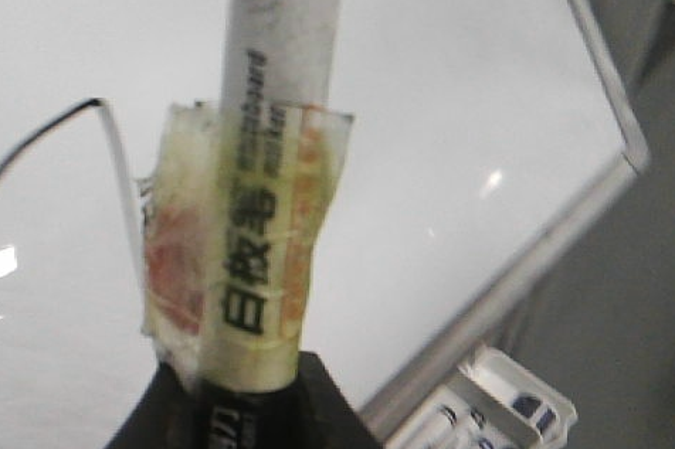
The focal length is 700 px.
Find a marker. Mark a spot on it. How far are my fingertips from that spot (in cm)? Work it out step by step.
Where the fingertips would meet: pixel (239, 403), depth ~ 11.6 cm
Marker: pixel (280, 155), depth ~ 9.7 cm
Ahead = object depth - fingertip depth = 9.7 - 11.6 = -1.9 cm
Right of the fingertips ~ 0.6 cm
Down from the fingertips ~ -4.0 cm
Total distance = sqrt(ahead**2 + right**2 + down**2) = sqrt((-1.9)**2 + 0.6**2 + (-4.0)**2) = 4.5 cm
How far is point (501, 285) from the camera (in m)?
0.369
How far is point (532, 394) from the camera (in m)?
0.607
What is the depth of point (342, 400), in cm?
9.7
